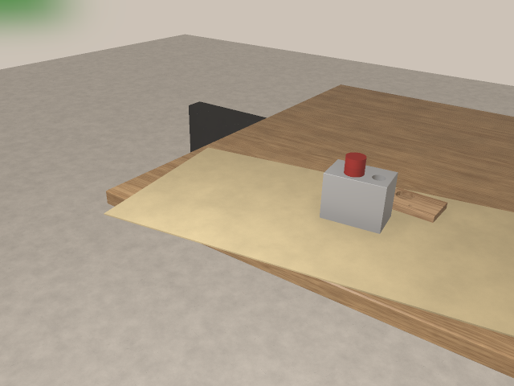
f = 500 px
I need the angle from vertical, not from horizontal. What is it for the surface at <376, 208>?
0°
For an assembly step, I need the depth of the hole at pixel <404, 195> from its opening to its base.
0.8 centimeters
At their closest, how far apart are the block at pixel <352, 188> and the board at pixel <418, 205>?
2.3 centimeters
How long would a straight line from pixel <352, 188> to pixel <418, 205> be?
14.0 centimeters
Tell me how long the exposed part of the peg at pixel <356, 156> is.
2.8 centimeters
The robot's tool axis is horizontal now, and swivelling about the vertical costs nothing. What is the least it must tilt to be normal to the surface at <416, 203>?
90°
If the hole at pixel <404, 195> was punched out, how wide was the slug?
3.1 centimeters
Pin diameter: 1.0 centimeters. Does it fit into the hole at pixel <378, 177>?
yes
